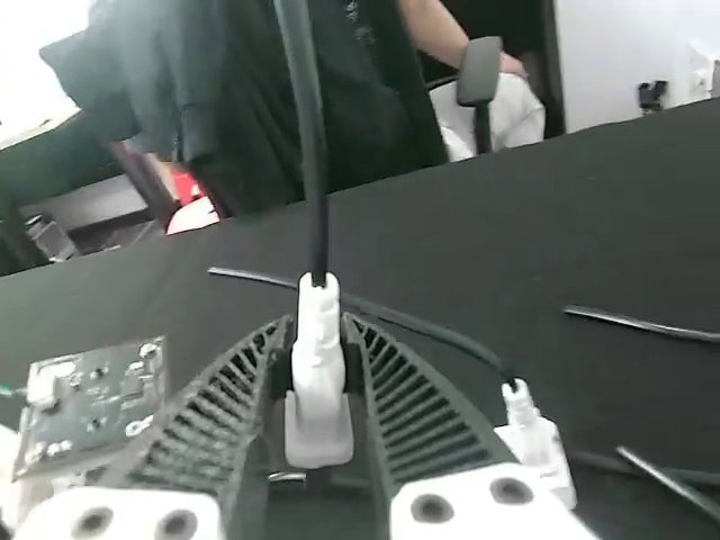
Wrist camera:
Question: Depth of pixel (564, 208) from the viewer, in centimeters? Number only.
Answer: 34.3

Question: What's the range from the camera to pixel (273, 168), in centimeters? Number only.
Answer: 58.9

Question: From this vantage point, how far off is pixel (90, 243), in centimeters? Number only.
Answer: 235.2

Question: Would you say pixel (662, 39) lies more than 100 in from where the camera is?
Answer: no

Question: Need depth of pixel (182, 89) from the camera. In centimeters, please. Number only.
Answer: 52.6

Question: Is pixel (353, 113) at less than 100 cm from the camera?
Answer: yes

